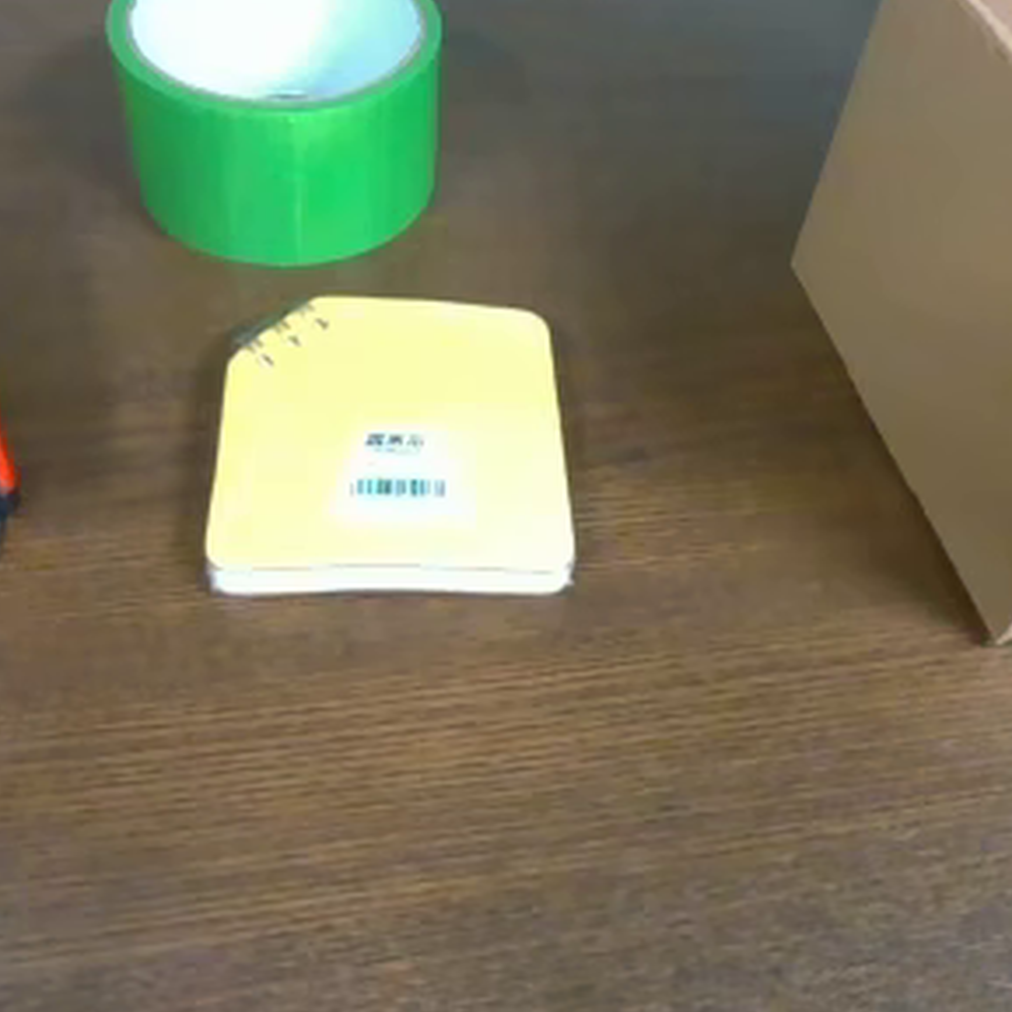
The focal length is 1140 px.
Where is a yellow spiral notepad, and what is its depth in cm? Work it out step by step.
Position in the image: (386, 474)
Endpoints: (222, 446), (562, 446)
Apparent span = 562 - 222 = 340 px
Physical span: about 7.8 cm
Distance = focal length * physical span / apparent span = 1140 * 7.8 / 340 = 26.2 cm
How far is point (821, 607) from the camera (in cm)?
26.3
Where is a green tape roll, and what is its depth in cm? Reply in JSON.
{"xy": [271, 33], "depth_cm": 33.9}
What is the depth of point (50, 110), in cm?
35.3
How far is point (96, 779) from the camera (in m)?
0.223
